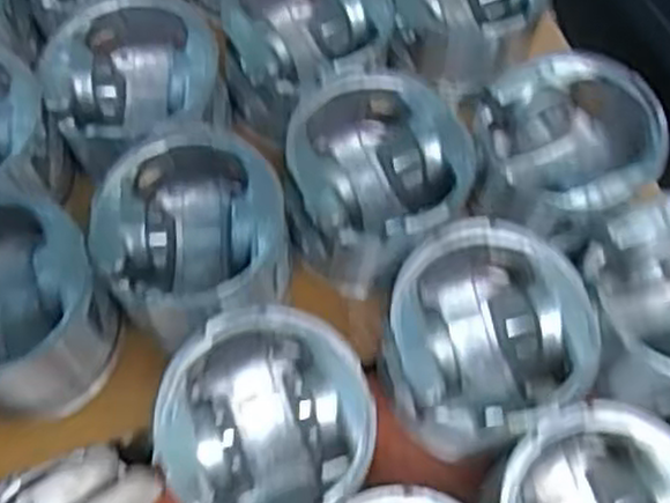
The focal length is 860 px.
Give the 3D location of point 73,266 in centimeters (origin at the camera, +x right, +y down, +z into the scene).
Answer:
(-14.4, 0.8, 47.3)

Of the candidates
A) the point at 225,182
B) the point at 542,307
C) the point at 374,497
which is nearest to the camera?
the point at 374,497

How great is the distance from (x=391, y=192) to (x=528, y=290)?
0.369 feet

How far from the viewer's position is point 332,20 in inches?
23.20

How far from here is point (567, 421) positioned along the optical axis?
442mm

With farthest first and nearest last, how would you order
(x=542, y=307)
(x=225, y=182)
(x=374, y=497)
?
(x=225, y=182)
(x=542, y=307)
(x=374, y=497)

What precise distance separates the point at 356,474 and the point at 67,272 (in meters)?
0.190

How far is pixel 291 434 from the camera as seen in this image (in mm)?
497

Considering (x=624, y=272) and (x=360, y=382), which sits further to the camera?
(x=624, y=272)

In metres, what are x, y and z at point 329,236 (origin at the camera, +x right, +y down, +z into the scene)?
(-0.003, -0.009, 0.498)

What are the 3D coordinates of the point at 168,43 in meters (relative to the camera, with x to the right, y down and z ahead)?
(-0.113, -0.141, 0.574)

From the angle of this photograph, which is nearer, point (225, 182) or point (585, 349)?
point (585, 349)

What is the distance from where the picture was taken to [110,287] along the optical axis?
0.480 meters

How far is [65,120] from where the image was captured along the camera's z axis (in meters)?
0.521

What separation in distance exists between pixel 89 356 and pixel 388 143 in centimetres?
22.9

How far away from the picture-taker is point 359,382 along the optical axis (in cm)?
44.9

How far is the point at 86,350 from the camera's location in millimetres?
502

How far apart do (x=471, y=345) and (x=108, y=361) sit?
0.753 feet

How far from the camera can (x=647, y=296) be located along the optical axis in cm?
53.2

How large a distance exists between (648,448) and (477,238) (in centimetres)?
13.6

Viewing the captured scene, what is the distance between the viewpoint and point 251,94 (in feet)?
1.899

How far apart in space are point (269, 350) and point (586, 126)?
260 millimetres

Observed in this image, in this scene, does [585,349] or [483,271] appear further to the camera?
[483,271]
